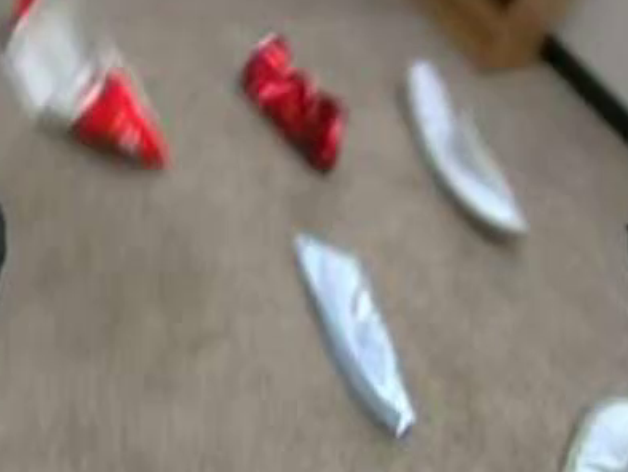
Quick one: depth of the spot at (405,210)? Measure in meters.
0.87 meters

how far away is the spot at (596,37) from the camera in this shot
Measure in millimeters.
1620 millimeters

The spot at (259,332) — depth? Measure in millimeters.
597 millimeters

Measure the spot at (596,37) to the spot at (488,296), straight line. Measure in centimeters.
93 centimeters

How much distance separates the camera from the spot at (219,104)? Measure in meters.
0.78 meters

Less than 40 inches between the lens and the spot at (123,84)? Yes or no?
yes

